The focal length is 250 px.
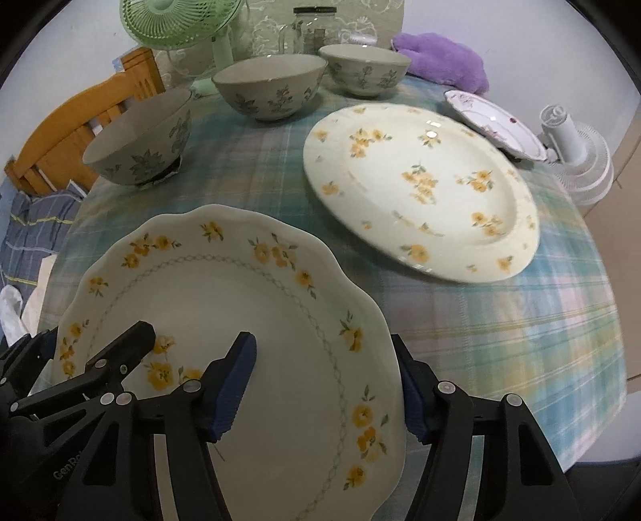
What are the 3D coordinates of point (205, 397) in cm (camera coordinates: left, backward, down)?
(3.7, -6.8, 4.1)

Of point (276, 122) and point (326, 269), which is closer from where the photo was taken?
point (326, 269)

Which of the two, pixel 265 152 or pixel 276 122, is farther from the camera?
pixel 276 122

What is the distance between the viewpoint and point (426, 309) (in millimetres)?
144

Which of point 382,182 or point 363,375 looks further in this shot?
point 382,182

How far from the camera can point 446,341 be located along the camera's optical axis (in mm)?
135

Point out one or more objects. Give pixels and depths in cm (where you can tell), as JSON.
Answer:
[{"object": "white fan", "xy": [577, 160]}, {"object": "cream scalloped plate", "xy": [240, 305], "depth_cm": 12.7}, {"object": "purple plush", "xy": [440, 59]}, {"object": "glass jar", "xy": [312, 24]}, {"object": "small pink-flowered plate", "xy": [492, 116], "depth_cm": 26.6}, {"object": "larger round flowered plate", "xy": [420, 188], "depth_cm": 18.4}]

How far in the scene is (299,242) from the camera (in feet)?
0.378

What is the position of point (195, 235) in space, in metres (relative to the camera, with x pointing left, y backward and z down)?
(0.072, -0.130, -0.023)

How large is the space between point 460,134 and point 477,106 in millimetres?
189

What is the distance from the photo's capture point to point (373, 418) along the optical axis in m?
0.083

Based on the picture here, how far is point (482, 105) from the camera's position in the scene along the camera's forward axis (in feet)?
0.874

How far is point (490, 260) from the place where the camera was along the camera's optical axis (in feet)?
0.405

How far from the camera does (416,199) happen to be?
178 mm

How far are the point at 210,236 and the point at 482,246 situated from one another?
165mm

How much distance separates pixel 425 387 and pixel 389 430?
0.022 meters

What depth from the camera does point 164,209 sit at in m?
0.183

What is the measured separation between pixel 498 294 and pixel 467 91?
0.483 metres
